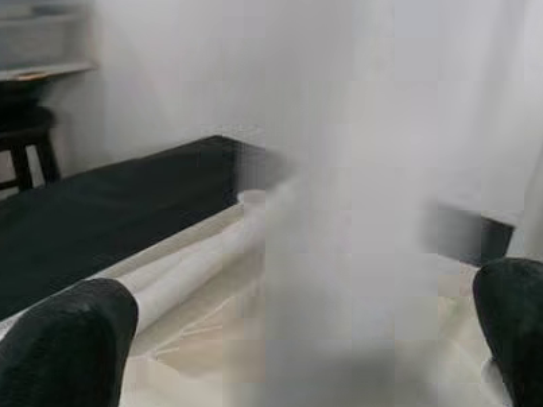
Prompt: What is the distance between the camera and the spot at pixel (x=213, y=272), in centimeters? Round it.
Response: 51 cm.

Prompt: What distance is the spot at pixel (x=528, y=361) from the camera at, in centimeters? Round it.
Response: It's roughly 8 cm from the lens.

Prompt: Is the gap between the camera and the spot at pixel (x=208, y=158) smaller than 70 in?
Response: Yes

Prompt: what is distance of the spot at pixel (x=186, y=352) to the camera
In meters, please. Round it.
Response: Approximately 0.42 m.

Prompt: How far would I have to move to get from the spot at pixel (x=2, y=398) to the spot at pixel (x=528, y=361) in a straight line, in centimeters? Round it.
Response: ~7 cm

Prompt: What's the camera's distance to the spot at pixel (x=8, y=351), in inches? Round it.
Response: Somewhere near 3 in.

